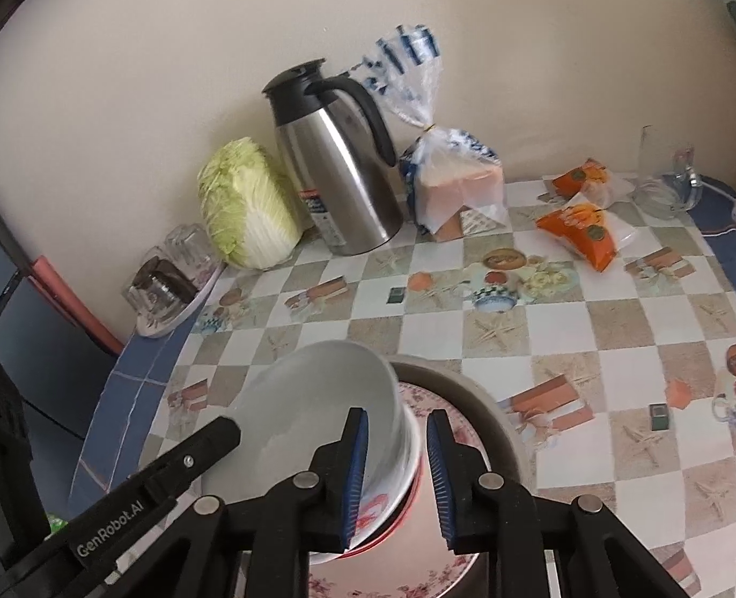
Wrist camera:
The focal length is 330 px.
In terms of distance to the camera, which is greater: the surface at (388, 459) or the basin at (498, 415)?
the basin at (498, 415)
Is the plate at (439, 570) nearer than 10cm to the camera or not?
no
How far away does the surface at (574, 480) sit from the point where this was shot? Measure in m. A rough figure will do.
0.19m
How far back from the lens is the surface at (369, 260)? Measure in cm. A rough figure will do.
46cm
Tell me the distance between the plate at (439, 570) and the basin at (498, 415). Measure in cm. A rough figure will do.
11cm
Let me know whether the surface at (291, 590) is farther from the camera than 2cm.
yes
